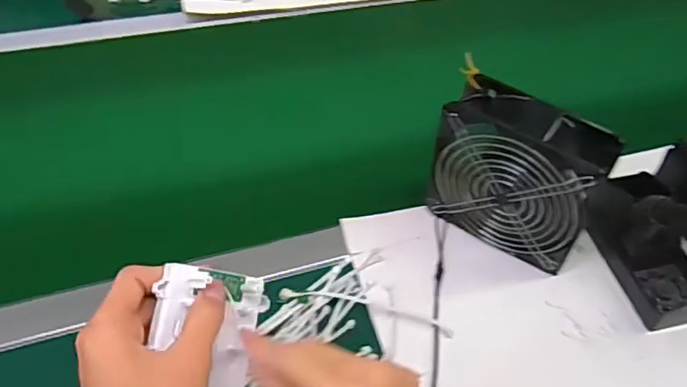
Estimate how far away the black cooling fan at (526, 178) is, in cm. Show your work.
Endpoints: (436, 135), (584, 212)
Actual size ≈ 15.7 cm
Apparent size = √((584 − 436)² + (212 − 135)²) = 167 px
Focal length ≈ 560 px
Depth = focal length × actual size / apparent size = 560 × 15.7 / 167 = 52.6 cm
